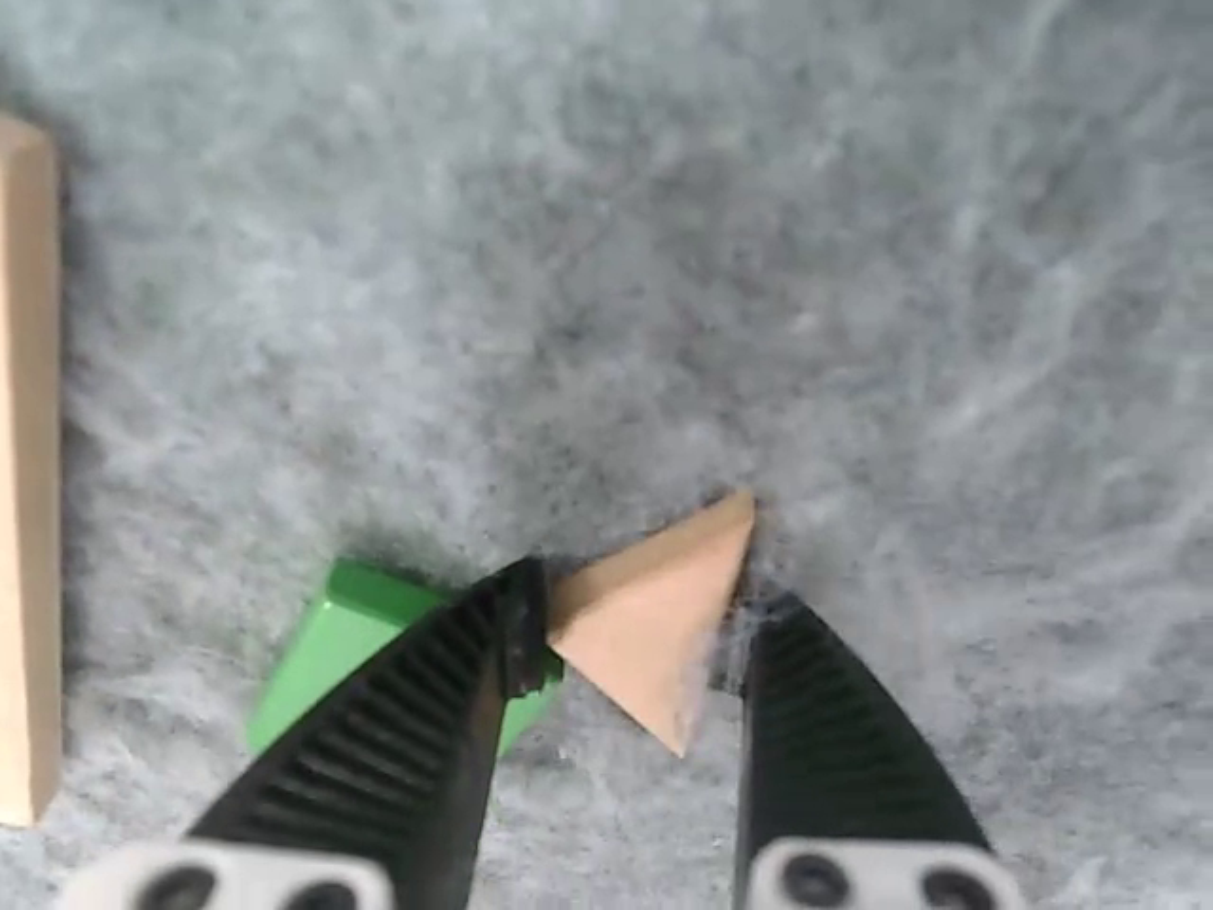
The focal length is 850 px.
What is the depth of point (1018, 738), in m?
0.127
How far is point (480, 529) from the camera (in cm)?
10.7
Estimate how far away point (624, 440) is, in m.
0.097
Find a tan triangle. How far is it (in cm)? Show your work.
Pixel: (637, 617)
Endpoints: (565, 578), (718, 625)
Apparent size = sqrt((718 - 565)^2 + (625 - 578)^2) = 160 px
Actual size: about 2.1 cm
Distance from the camera = focal length * actual size / apparent size = 850 * 2.1 / 160 = 11.2 cm
